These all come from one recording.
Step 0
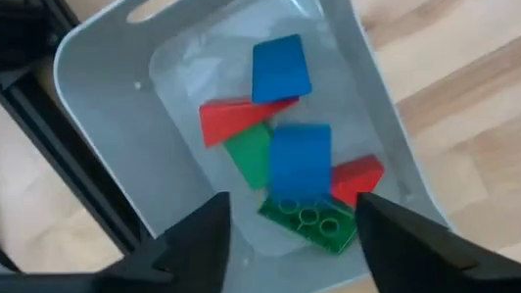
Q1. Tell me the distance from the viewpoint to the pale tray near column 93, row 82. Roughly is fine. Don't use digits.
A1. one hundred sixty-five millimetres

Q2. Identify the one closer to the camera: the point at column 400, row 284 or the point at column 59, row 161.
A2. the point at column 400, row 284

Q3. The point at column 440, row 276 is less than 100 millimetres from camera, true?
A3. yes

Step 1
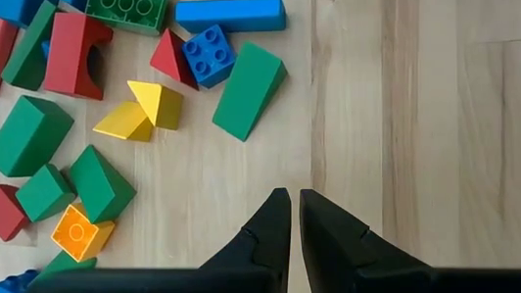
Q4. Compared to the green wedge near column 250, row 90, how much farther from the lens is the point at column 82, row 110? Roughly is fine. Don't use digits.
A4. forty-nine millimetres

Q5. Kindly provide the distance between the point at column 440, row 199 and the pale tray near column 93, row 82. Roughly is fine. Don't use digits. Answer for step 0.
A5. two hundred thirty-nine millimetres

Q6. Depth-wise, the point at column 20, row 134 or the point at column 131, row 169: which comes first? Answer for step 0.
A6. the point at column 131, row 169

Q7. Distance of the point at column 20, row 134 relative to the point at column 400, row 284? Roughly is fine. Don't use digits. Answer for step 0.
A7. two hundred eighty-five millimetres

